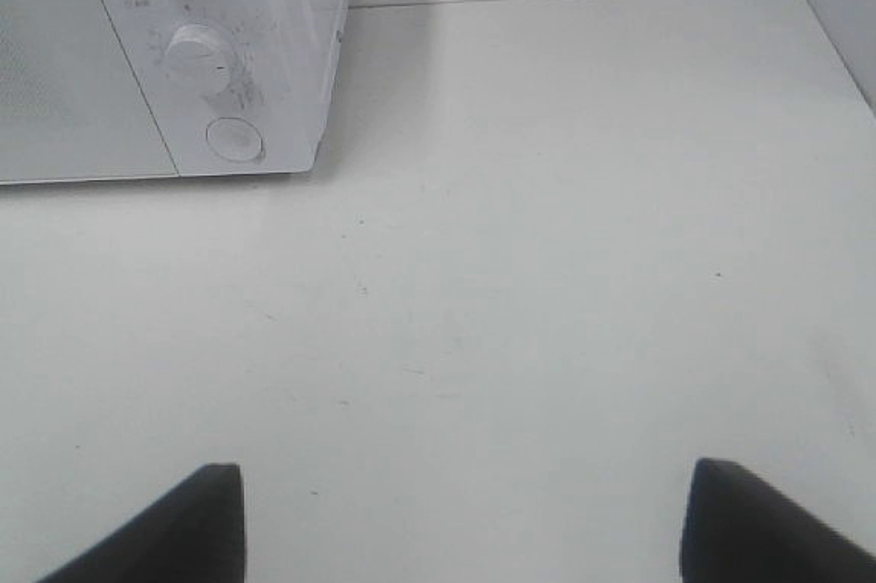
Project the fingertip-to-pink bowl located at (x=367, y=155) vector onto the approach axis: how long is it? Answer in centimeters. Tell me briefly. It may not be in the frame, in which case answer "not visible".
not visible
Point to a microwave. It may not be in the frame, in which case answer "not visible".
(x=161, y=74)
